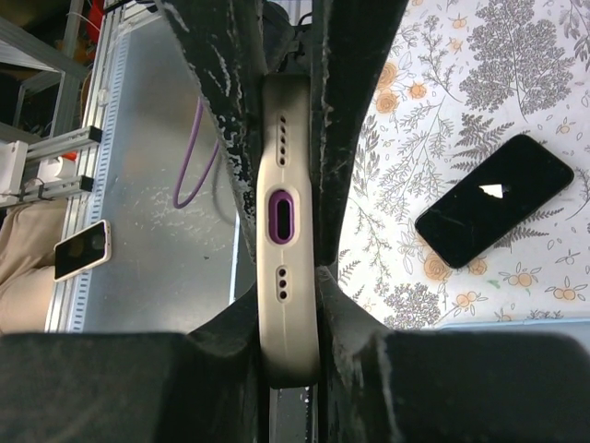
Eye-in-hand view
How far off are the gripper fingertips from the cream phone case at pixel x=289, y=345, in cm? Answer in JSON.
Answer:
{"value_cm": 7.5}
